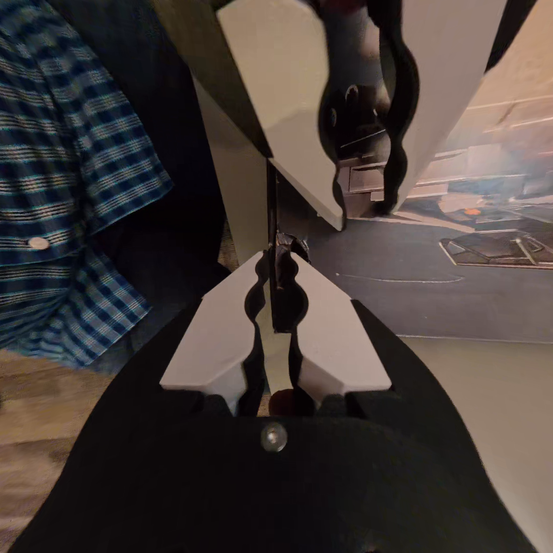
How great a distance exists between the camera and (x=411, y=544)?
0.037 metres

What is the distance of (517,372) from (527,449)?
2.95 inches

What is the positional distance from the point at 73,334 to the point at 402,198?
13.74 inches

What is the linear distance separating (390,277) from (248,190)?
0.448 ft

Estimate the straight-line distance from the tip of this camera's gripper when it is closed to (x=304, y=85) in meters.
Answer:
0.093

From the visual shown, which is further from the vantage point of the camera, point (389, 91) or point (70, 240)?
point (70, 240)

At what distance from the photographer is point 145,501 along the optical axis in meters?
0.041

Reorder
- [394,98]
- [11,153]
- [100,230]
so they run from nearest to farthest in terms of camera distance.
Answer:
[394,98] < [11,153] < [100,230]

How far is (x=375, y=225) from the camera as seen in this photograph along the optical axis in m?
0.134

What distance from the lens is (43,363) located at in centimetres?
118.0

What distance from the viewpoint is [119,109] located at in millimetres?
232

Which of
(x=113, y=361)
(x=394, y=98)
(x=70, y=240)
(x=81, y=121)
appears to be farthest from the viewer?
(x=113, y=361)

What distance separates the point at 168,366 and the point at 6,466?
2.277 metres

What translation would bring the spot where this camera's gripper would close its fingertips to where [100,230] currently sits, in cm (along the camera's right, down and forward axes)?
(-20.3, -3.8, 11.5)

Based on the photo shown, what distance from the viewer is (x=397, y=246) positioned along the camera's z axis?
134 mm

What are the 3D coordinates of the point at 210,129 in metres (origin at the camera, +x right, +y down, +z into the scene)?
(-0.057, -0.127, 0.200)

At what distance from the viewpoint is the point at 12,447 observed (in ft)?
4.314

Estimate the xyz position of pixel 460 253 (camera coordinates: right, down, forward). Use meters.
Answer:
(0.102, -0.013, 0.128)

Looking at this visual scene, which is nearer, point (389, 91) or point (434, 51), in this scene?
point (434, 51)

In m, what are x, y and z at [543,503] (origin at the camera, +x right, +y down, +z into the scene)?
(0.243, 0.207, 0.211)

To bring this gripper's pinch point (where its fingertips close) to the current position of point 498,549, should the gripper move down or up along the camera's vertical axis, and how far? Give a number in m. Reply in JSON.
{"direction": "down", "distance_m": 0.058}

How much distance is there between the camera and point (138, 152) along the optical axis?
25.2 cm

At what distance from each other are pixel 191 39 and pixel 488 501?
0.123 metres

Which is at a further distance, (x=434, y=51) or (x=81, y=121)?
(x=81, y=121)

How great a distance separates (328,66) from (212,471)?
10.4 cm

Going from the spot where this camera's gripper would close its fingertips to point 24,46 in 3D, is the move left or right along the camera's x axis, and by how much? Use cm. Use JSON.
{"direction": "left", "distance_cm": 22.0}

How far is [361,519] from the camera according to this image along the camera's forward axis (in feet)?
0.128
